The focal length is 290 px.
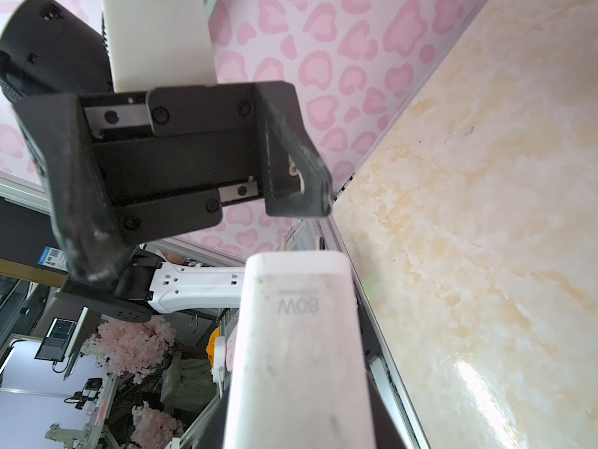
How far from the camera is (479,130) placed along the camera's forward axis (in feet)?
1.376

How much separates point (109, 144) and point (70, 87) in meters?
0.080

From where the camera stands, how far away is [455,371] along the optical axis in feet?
1.105

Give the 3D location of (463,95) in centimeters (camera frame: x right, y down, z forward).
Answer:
(26.4, -19.3, 46.6)

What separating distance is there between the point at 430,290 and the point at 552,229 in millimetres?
150

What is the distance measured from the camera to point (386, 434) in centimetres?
6.7

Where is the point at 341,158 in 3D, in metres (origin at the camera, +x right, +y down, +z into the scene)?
(0.105, -0.150, 0.708)

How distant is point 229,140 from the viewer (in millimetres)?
160

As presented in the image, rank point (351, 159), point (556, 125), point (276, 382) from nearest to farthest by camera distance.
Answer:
1. point (276, 382)
2. point (556, 125)
3. point (351, 159)

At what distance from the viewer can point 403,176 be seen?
0.515 metres

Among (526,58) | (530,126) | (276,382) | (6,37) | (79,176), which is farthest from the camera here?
(526,58)

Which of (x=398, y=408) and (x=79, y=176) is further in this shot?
(x=398, y=408)

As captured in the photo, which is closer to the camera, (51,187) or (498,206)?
(51,187)

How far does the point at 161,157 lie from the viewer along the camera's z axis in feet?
0.484

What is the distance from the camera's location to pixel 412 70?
2.029ft

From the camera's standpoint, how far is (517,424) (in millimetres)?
275

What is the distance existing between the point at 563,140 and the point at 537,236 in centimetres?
10.9

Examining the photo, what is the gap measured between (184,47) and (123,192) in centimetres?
7.1

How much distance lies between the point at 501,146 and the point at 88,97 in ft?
1.459

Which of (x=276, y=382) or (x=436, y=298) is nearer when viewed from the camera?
(x=276, y=382)

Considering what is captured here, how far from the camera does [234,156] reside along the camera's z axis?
16.5cm

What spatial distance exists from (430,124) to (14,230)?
94.1cm

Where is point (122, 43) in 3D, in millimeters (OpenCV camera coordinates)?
(-77, -74, 127)
